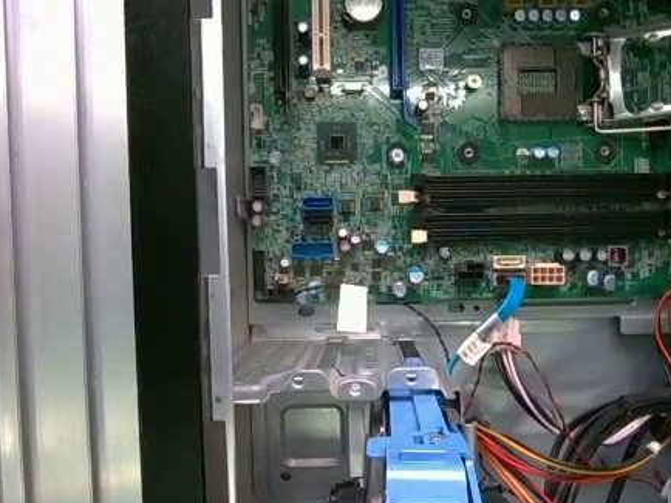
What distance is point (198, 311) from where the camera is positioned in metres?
0.182

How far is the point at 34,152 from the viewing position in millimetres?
363

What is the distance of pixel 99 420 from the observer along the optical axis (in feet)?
1.177

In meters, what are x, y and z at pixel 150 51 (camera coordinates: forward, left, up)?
(0.182, 0.053, 0.057)

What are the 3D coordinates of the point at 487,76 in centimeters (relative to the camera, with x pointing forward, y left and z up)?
(33.0, -8.3, 9.4)

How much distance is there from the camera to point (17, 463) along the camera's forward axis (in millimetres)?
361

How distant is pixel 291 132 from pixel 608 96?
0.171 meters

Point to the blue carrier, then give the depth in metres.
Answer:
[427,496], 0.120 metres

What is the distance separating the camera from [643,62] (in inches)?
12.72

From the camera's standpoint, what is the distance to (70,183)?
36.1cm

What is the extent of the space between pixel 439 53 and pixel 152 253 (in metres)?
0.215

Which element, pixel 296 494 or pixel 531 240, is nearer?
pixel 531 240

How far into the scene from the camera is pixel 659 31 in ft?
1.023

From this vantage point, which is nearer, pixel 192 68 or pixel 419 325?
pixel 192 68

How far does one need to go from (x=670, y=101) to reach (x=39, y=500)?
42.1cm

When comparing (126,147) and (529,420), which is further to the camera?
(126,147)

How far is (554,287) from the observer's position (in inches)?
12.85

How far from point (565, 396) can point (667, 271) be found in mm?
90
